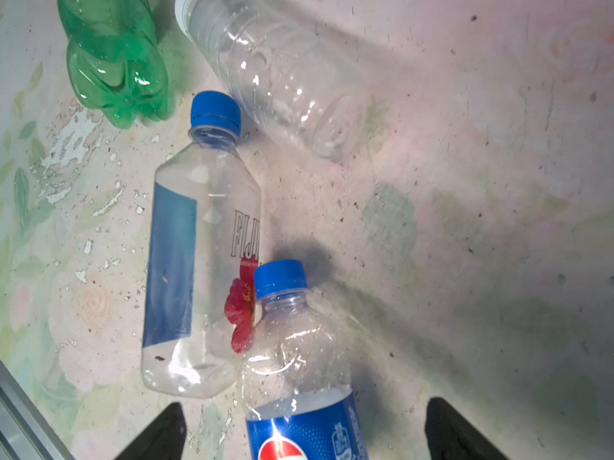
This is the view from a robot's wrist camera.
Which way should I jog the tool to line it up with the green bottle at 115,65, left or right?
Should be left.

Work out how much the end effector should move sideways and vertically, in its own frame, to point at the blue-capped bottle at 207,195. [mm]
You'd move 50 mm to the left and 44 mm up.

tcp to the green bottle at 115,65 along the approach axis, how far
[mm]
About 161 mm, forward only.

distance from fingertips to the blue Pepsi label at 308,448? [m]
Close to 0.038 m.

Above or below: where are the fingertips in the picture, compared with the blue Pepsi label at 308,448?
The fingertips appear above the blue Pepsi label at 308,448 in the picture.

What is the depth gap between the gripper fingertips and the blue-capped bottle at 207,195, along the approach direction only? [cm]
Around 9.1 cm to go.

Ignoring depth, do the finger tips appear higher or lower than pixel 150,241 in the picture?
The finger tips are lower in the picture.

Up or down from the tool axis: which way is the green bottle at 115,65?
For pointing at the green bottle at 115,65, the required vertical shift in the end effector's frame is up.

